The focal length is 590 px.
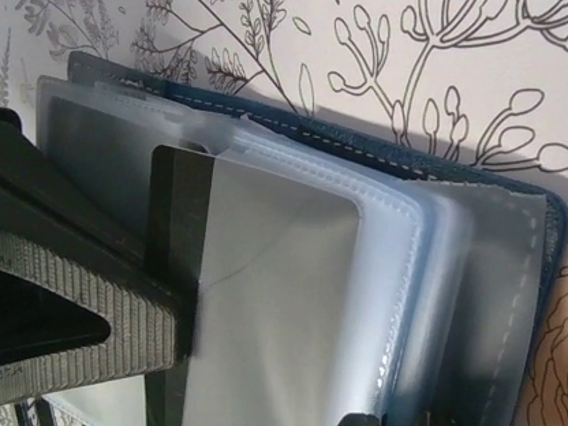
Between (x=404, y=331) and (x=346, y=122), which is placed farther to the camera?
(x=346, y=122)

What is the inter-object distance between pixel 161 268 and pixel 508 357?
8.2 centimetres

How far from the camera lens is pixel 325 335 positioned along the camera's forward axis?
10.1 centimetres

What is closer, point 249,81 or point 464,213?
point 464,213

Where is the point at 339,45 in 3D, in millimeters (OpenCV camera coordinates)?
(11, -31, 111)

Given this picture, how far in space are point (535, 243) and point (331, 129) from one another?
0.158ft

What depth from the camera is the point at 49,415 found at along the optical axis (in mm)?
264

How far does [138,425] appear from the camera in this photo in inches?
6.38

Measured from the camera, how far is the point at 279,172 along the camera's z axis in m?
0.11

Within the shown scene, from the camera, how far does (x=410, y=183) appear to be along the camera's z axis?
0.09 metres

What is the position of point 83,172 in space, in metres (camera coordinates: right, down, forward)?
(-0.051, -0.010, 0.165)

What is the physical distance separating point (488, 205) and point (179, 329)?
75 millimetres

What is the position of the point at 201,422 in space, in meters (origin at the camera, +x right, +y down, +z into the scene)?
(-0.018, 0.048, 0.137)

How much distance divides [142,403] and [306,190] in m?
0.09

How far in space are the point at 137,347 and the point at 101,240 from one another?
0.99 inches

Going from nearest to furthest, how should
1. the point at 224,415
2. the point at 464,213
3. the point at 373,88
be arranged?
the point at 464,213, the point at 373,88, the point at 224,415

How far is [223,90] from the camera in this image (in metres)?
0.14

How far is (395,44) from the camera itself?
0.327 feet

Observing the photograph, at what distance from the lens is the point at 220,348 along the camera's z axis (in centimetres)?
12.7

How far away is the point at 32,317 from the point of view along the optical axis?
0.16 metres

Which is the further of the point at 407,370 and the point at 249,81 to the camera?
the point at 249,81

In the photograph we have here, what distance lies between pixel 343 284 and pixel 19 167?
0.304 ft

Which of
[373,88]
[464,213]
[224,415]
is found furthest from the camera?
[224,415]
